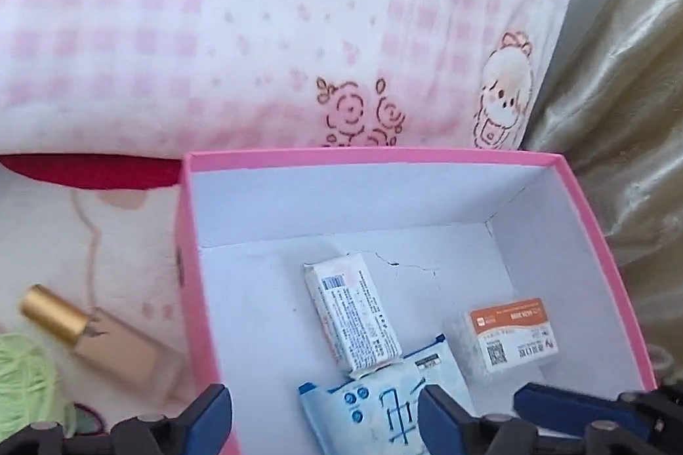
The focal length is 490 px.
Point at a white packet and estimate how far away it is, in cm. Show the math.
Pixel: (358, 319)
Opposite edges: (329, 260), (375, 369)
Apparent span = √((375 - 329)² + (369 - 260)²) = 118 px
Actual span ≈ 8.1 cm
Distance from the camera = focal length · actual span / apparent span = 490 · 8.1 / 118 = 33.6 cm
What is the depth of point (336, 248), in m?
0.370
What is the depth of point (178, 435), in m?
0.106
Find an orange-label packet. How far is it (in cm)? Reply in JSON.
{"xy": [509, 339], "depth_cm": 34.6}
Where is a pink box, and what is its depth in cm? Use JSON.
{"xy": [260, 357], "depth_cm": 31.8}
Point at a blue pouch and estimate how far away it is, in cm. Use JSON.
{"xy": [374, 434], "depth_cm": 29.5}
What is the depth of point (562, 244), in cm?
35.1
